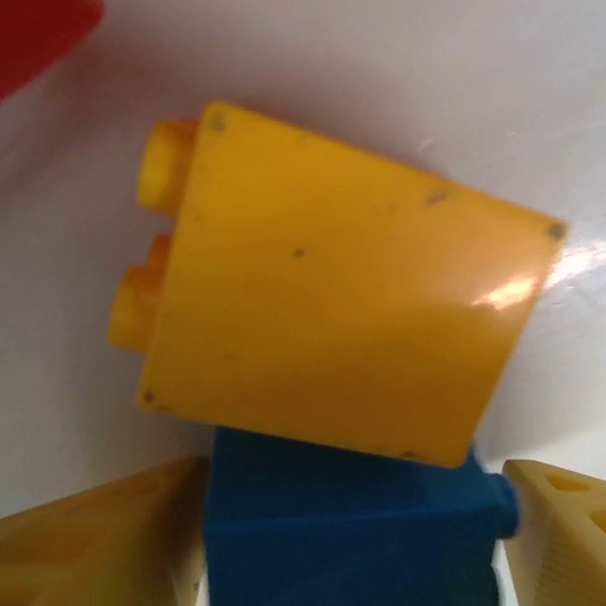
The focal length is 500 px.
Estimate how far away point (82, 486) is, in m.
0.09
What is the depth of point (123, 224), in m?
0.07
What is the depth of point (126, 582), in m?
0.06
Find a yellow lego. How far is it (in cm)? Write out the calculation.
Location: (337, 297)
Endpoints: (273, 433), (368, 155)
Size in the image = sqrt((368 - 273)^2 + (433 - 155)^2) = 294 px
Physical size: about 3.1 cm
Distance from the camera = focal length * physical size / size in the image = 500 * 3.1 / 294 = 5.3 cm
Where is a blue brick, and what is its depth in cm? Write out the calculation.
Location: (312, 524)
Endpoints: (206, 515), (492, 550)
Size in the image = sqrt((492 - 206)^2 + (550 - 515)^2) = 288 px
Physical size: about 3.7 cm
Distance from the camera = focal length * physical size / size in the image = 500 * 3.7 / 288 = 6.4 cm
